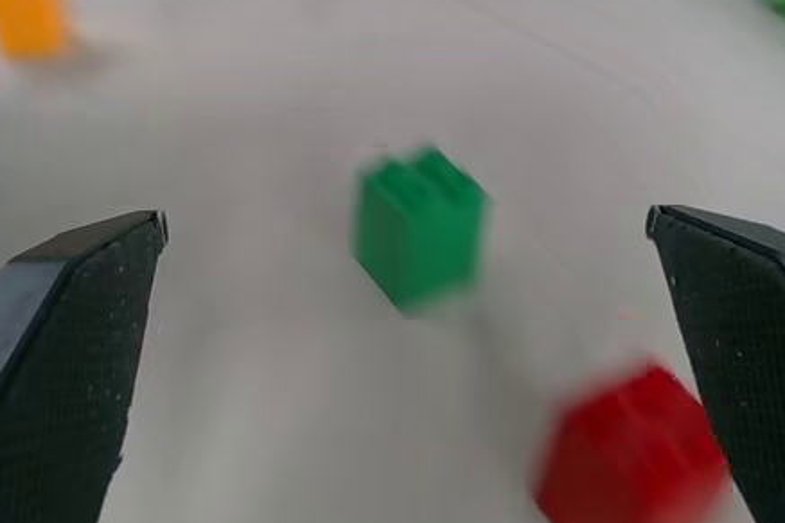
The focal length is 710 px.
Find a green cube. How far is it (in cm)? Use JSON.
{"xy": [421, 207], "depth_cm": 21.8}
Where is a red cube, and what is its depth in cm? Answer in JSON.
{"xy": [633, 480], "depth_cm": 14.7}
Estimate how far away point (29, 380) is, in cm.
6.2
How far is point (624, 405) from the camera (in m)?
0.160
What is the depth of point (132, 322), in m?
0.089
